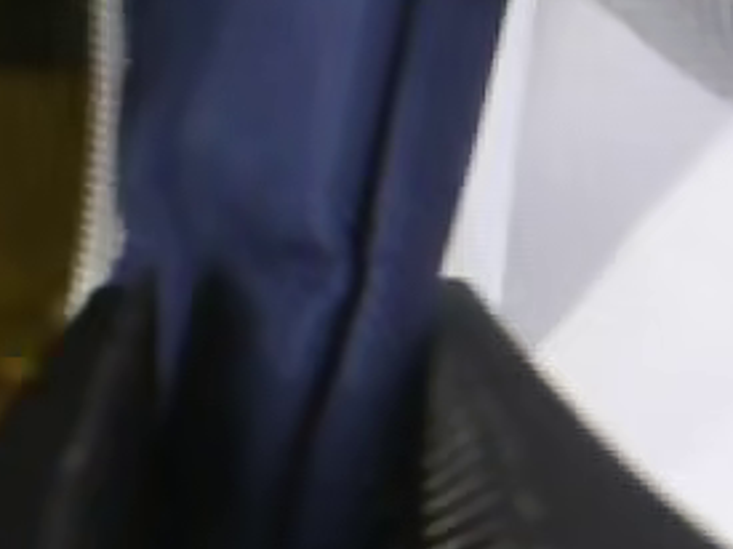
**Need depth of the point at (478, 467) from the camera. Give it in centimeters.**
About 9.0 cm.

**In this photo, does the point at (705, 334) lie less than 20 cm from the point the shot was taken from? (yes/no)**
No.

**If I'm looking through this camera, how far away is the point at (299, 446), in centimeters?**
About 10.5 cm.

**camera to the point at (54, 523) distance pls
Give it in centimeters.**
About 8.1 cm.

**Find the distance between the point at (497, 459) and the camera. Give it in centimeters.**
About 9.0 cm.

